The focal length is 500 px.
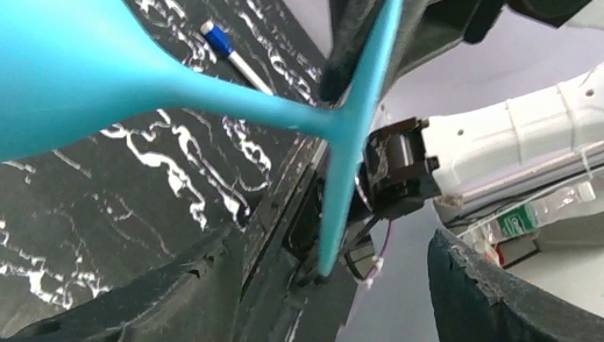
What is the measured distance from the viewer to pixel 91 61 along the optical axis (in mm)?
106

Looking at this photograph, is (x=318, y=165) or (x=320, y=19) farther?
(x=320, y=19)

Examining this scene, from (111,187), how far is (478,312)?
13.49 inches

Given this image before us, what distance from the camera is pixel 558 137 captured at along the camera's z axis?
45.0cm

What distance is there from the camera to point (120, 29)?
0.11 m

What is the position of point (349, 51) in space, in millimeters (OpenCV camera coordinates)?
(12, -29, 124)

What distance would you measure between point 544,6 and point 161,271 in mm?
256

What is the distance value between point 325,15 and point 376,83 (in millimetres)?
682

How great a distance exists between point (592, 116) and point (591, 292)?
267.6cm

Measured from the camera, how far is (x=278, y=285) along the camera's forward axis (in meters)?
0.48

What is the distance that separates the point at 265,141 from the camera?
0.56 m

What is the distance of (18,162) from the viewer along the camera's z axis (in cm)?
34.0

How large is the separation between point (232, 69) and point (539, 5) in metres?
0.36

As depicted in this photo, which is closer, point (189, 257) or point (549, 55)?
point (189, 257)

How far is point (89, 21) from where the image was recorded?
10.8cm

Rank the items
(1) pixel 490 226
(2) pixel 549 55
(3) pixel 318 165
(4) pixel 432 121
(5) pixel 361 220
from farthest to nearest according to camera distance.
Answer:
(1) pixel 490 226
(2) pixel 549 55
(3) pixel 318 165
(5) pixel 361 220
(4) pixel 432 121

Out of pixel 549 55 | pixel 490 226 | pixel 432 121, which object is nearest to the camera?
pixel 432 121

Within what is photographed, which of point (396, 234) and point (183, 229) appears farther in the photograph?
point (396, 234)

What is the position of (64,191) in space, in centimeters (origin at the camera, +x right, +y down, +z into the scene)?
(-16.2, 1.4, 35.6)

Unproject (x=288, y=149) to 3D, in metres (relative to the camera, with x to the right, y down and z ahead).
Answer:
(-0.015, -0.025, 0.581)

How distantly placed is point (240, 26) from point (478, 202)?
49.8 cm

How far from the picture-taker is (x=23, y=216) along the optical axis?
32.9 centimetres

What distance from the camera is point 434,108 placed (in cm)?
80.3
